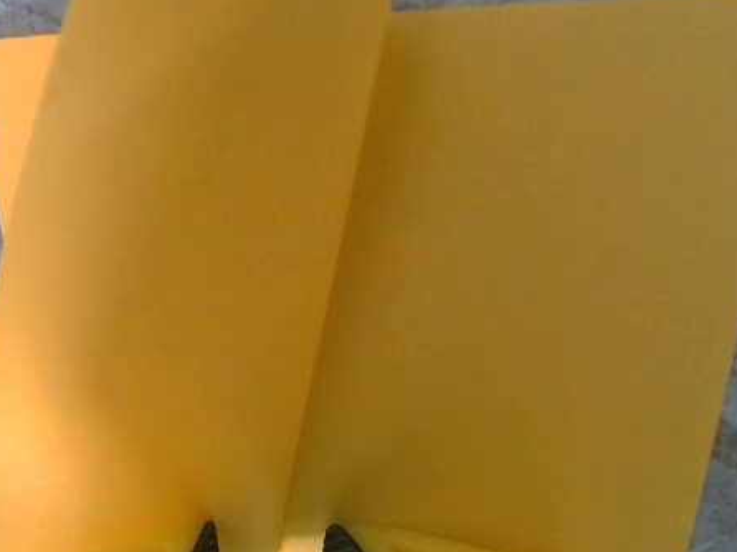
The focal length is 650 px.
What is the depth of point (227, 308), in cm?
8.4
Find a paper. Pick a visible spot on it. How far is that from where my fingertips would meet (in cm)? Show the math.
Where the fingertips would meet: pixel (282, 549), depth: about 9.3 cm
Paper: pixel (564, 172), depth: about 6.2 cm
Forward = object depth - fingertip depth = 6.2 - 9.3 = -3.1 cm
Right of the fingertips: about 2.7 cm
Down from the fingertips: about -4.8 cm
Distance = sqrt(forward^2 + right^2 + down^2) = sqrt((-3.1)^2 + 2.7^2 + (-4.8)^2) = 6.3 cm
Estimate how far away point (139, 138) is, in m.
0.081
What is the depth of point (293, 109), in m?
0.072
